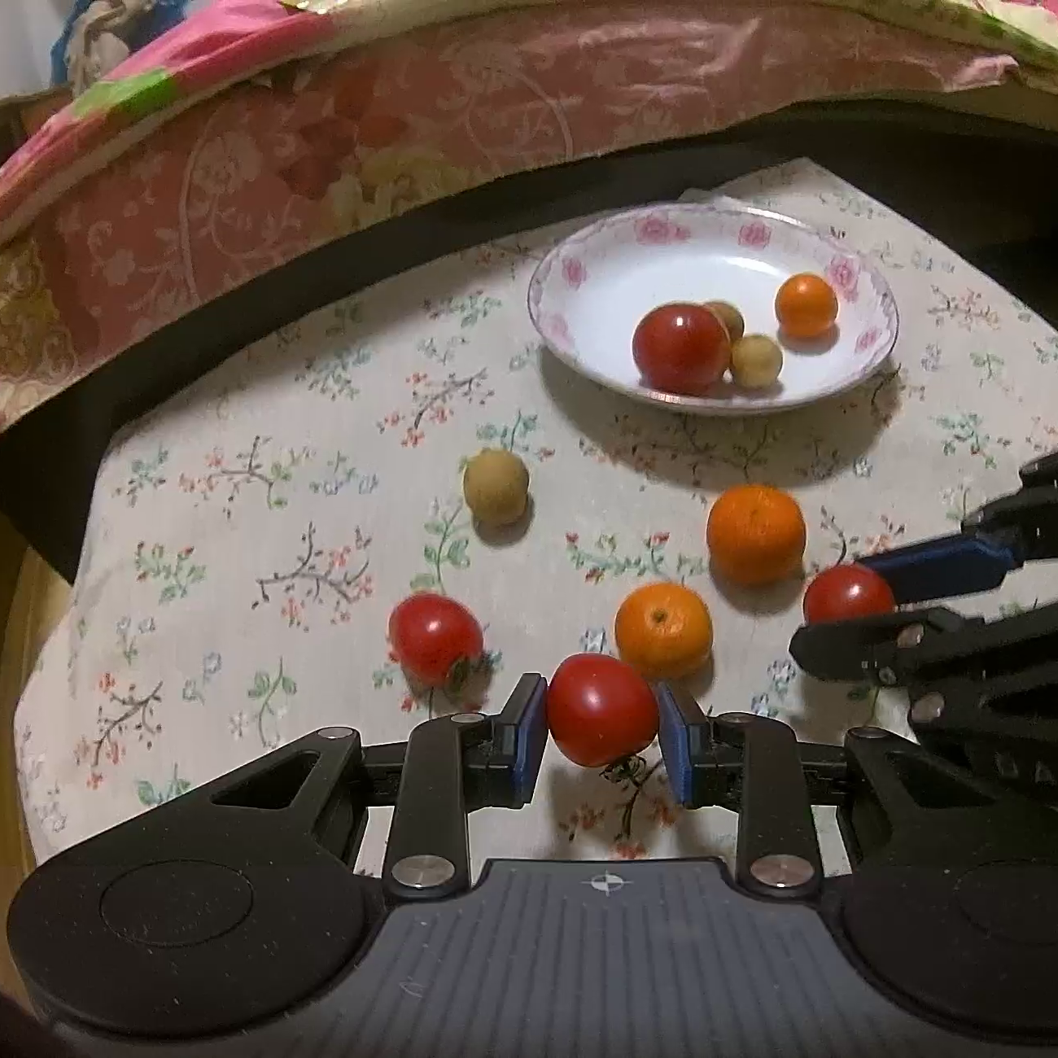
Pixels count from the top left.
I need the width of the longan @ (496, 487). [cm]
Approx. 2.6 cm
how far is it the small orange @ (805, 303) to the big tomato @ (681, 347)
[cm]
Approx. 8.0 cm
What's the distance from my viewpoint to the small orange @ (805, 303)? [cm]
Approx. 26.8 cm
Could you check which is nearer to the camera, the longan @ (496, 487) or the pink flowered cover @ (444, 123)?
The longan
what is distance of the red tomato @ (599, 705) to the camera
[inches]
Approx. 5.5 in
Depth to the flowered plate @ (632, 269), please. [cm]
Approx. 32.3 cm
